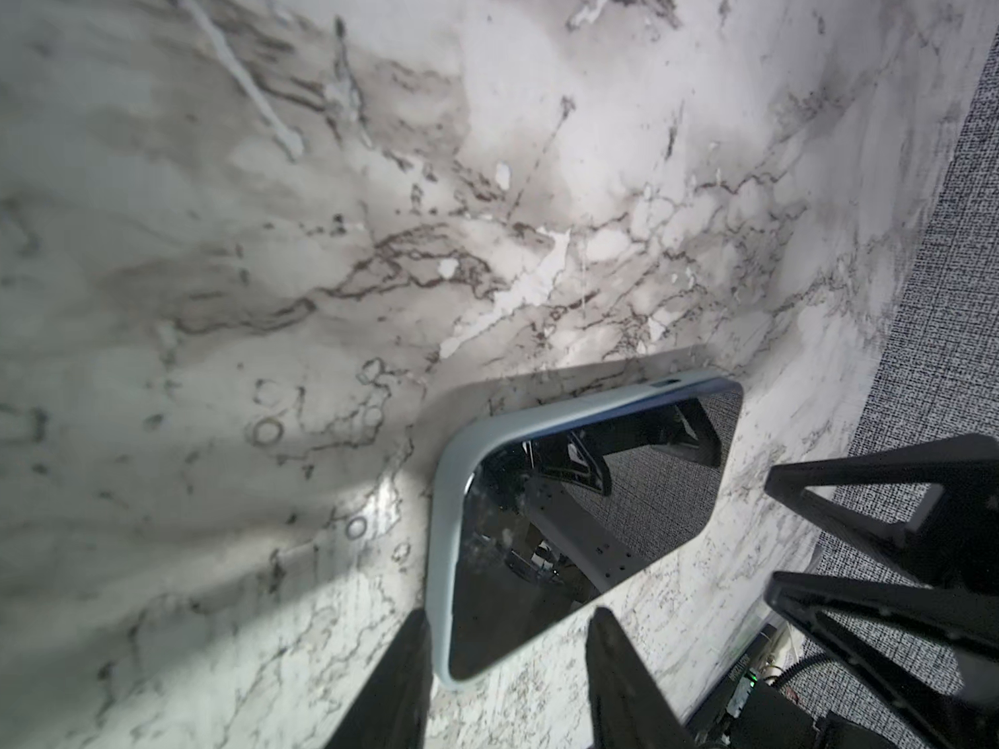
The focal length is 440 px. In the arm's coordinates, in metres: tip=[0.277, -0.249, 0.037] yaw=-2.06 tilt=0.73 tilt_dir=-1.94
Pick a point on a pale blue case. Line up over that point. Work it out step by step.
Pale blue case: at (442, 559)
Going straight down, the gripper lands at: (437, 573)
Error right in the image: about 0.002 m
Error up in the image: about 0.002 m
Image right, in the arm's axes = (cos(yaw), sin(yaw)) = (cos(-2.06), sin(-2.06)) = (-0.470, -0.883)
Image up, in the arm's axes = (-sin(yaw), cos(yaw)) = (0.883, -0.470)
Move = error right * image right + error up * image up = 0.002 * (-0.470, -0.883) + 0.002 * (0.883, -0.470) = (0.001, -0.003) m
Goal = tip + move = (0.277, -0.249) + (0.001, -0.003) = (0.278, -0.252) m
Length of the move = sqrt(0.001^2 + (-0.003)^2) = 0.003 m
Lined up already (within 0.02 m)? 0.003 < 0.02, so yes
